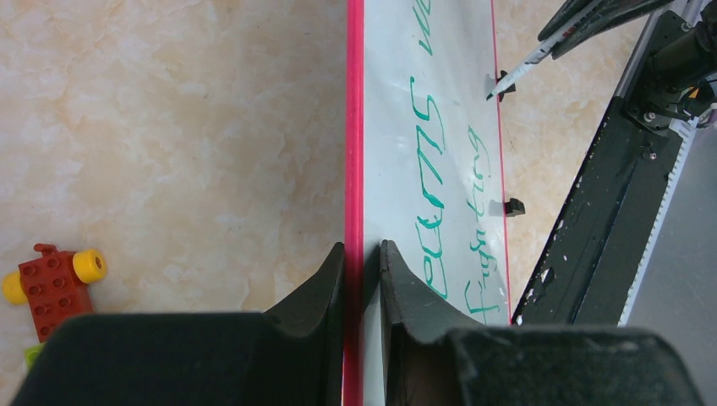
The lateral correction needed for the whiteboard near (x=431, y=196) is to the right.
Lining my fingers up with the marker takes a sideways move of 12.8 cm to the right.
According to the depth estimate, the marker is 26.7 cm from the camera.
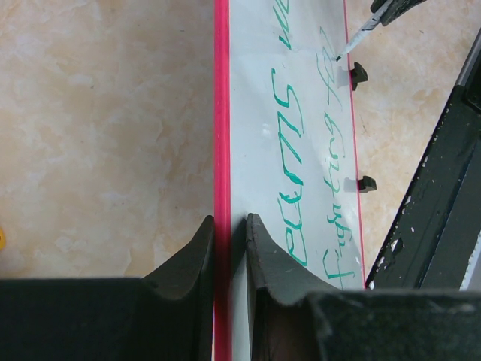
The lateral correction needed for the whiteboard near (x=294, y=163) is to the right.
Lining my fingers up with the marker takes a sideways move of 13.7 cm to the right.
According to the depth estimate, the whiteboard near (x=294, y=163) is 20.7 cm from the camera.
